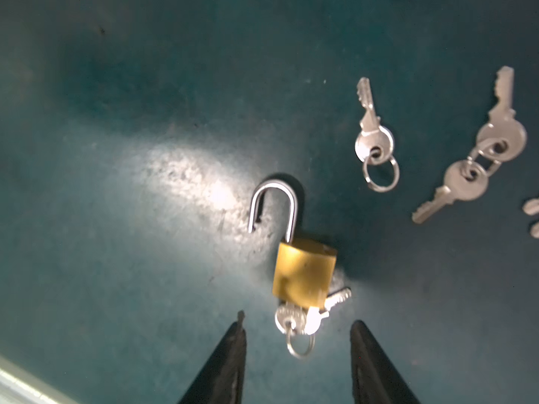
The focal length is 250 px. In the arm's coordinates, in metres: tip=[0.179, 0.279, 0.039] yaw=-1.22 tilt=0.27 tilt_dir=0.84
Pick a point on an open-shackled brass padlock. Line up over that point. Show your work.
Open-shackled brass padlock: pixel (306, 258)
Going straight down, the gripper lands at: (299, 310)
Error right in the image: about 0.003 m
Error up in the image: about 0.022 m
Image right, in the arm's axes = (cos(yaw), sin(yaw)) = (cos(-1.22), sin(-1.22)) = (0.344, -0.939)
Image up, in the arm's axes = (-sin(yaw), cos(yaw)) = (0.939, 0.344)
Move = error right * image right + error up * image up = 0.003 * (0.344, -0.939) + 0.022 * (0.939, 0.344) = (0.022, 0.005) m
Target = tip + move = (0.179, 0.279) + (0.022, 0.005) = (0.201, 0.284) m
Length of the move = sqrt(0.022^2 + 0.005^2) = 0.023 m
Already lined up (within 0.02 m)? 0.023 >= 0.02, so no
